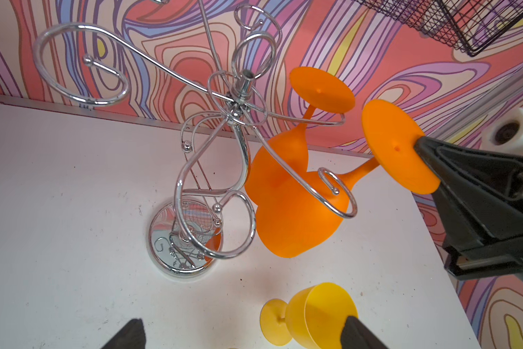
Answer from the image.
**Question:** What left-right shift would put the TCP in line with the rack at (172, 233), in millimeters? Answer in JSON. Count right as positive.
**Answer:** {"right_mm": -125}

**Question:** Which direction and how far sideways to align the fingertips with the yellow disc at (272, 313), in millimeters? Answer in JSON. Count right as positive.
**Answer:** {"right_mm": 68}

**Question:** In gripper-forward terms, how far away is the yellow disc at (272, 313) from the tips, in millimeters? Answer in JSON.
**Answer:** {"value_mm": 245}

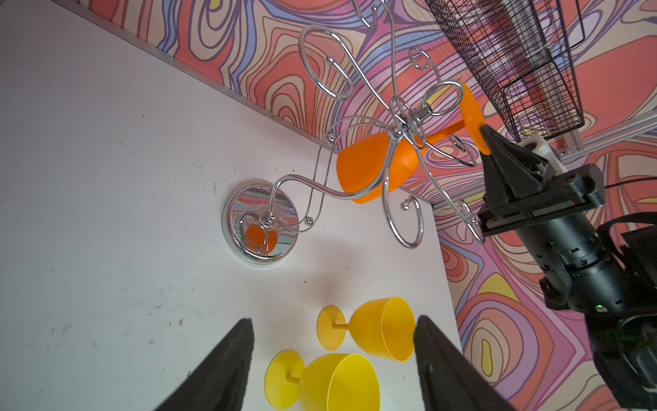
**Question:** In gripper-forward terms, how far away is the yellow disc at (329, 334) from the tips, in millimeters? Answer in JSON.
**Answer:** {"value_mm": 234}

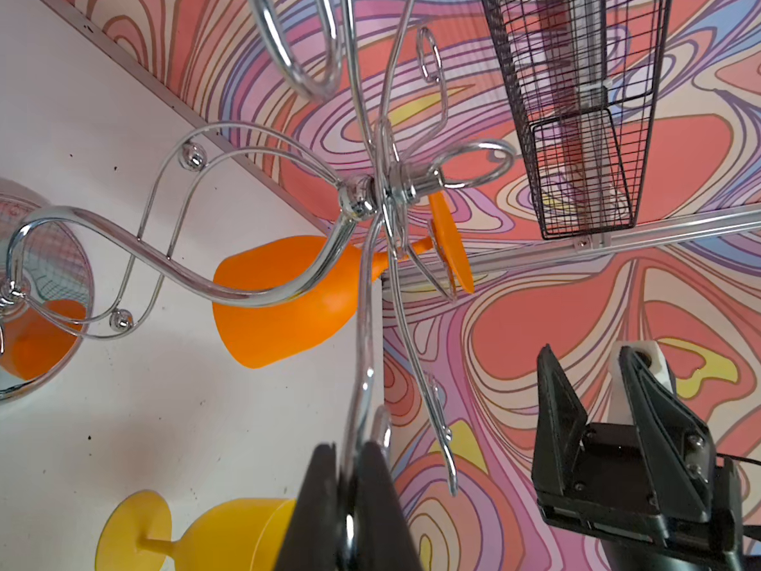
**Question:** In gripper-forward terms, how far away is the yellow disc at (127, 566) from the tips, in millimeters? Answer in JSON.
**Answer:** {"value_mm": 149}

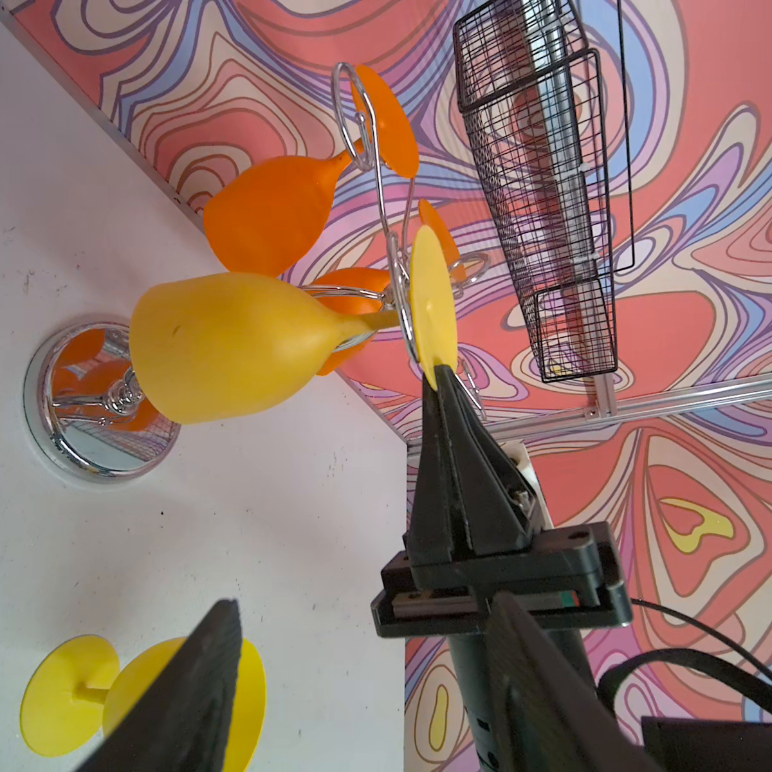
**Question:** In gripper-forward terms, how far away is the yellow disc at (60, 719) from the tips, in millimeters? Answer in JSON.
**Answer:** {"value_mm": 130}

